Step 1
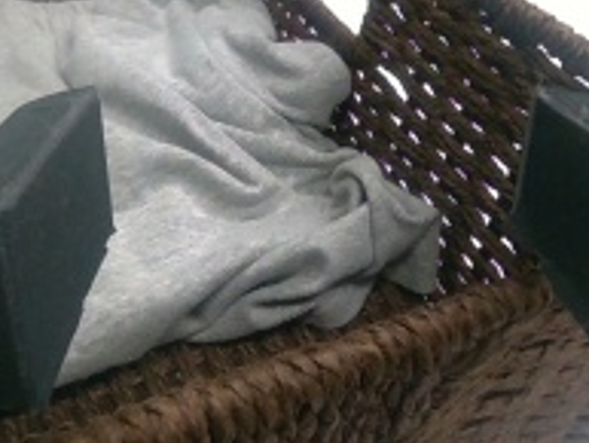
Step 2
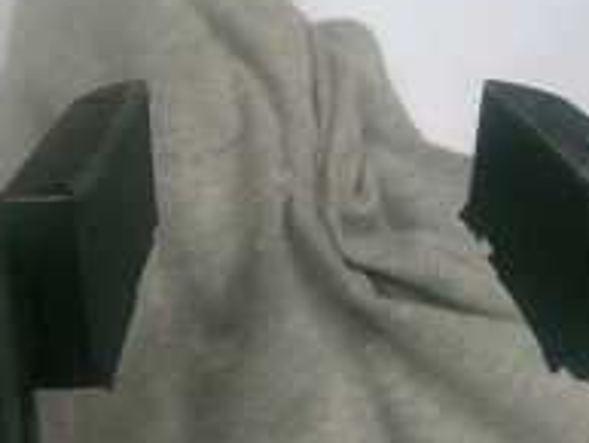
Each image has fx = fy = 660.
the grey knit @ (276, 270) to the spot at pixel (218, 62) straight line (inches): 2.0
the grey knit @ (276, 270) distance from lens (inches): 5.5
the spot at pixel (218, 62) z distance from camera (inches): 6.1
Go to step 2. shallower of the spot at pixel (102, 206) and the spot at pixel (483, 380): spot at pixel (102, 206)
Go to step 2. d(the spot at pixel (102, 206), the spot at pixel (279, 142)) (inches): 2.8
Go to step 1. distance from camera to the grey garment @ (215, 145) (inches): 9.4
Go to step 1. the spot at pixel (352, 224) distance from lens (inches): 8.6
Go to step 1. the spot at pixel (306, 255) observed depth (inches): 8.3
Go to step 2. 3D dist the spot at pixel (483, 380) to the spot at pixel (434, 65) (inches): 7.2
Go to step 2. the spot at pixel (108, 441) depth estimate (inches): 5.5
